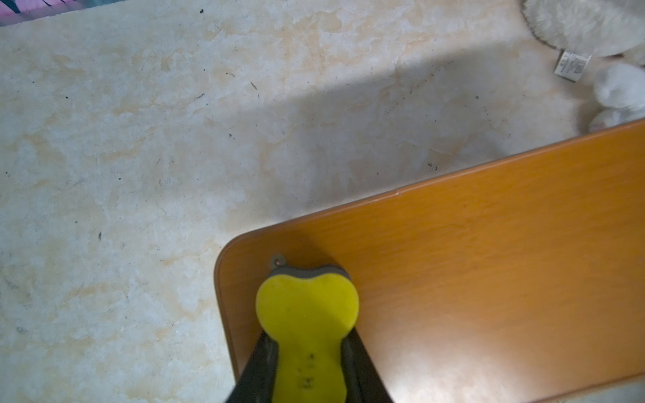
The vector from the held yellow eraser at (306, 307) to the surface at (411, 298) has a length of 5.0cm.
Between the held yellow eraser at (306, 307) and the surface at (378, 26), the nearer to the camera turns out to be the held yellow eraser at (306, 307).
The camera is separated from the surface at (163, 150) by 26.3cm.
